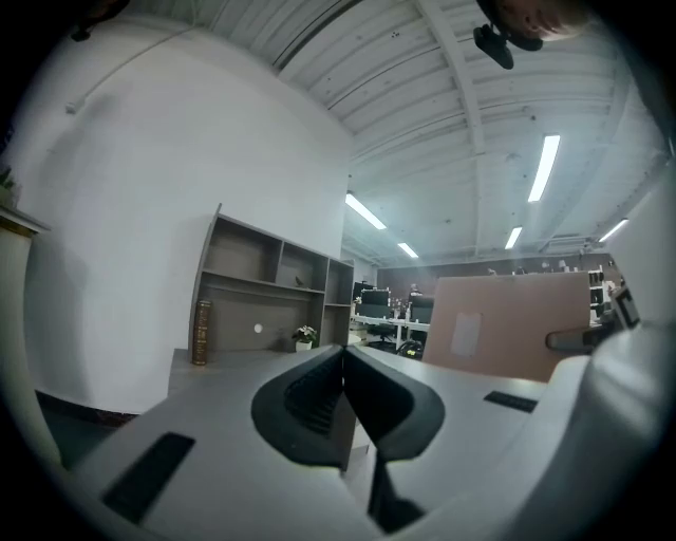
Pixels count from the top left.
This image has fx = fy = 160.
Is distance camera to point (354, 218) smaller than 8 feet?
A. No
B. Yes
A.
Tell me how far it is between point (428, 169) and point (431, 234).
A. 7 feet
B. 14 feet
A.
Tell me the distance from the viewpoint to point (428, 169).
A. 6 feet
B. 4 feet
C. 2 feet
A.
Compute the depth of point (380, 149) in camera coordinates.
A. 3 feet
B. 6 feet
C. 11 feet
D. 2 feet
B.
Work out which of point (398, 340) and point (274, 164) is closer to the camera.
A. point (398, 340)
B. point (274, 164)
B.
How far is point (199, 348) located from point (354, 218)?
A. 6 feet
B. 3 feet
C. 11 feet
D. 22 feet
C.
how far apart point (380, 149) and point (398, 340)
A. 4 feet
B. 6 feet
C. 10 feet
C.
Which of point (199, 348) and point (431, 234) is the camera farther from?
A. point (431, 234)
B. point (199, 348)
A.
